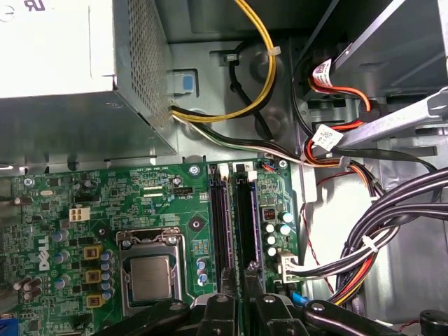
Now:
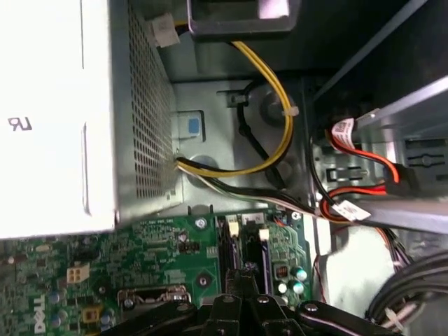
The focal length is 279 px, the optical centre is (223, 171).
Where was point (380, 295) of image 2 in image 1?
[358, 225]
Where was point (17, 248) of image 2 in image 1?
[23, 193]
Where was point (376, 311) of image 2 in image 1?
[354, 240]
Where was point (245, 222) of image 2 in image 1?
[235, 170]
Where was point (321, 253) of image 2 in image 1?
[307, 201]
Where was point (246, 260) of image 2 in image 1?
[236, 204]
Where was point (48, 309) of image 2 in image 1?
[52, 249]
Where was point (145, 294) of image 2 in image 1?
[142, 235]
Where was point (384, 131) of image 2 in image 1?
[364, 76]
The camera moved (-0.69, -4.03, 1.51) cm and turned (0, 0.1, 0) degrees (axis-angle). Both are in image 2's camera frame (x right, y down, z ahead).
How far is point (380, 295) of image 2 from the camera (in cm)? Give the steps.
In image 1: (358, 225)
Lens distortion: small
Without the rotation = (358, 225) rotated by (0, -0.1, 0) degrees = (357, 225)
Disparity in y = 225 - 295 = -70 px
Pixels from centre = 225 - 171 = 54 px
Depth = (focal length * move down - pixels from centre * move ahead) / disparity = (279 * (-4.03) - 54 * 1.51) / (-70) = (-1124.37 - 81.54) / (-70) = -1205.91 / (-70) = 17.2 cm
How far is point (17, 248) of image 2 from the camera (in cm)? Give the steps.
In image 1: (23, 193)
Lens distortion: small
Without the rotation = (23, 193) rotated by (0, -0.1, 0) degrees = (22, 193)
Disparity in y = 193 - 248 = -55 px
Pixels from centre = 193 - 171 = 22 px
Depth = (focal length * move down - pixels from centre * move ahead) / disparity = (279 * (-4.03) - 22 * 1.51) / (-55) = (-1124.37 - 33.22) / (-55) = -1157.59 / (-55) = 21.0 cm
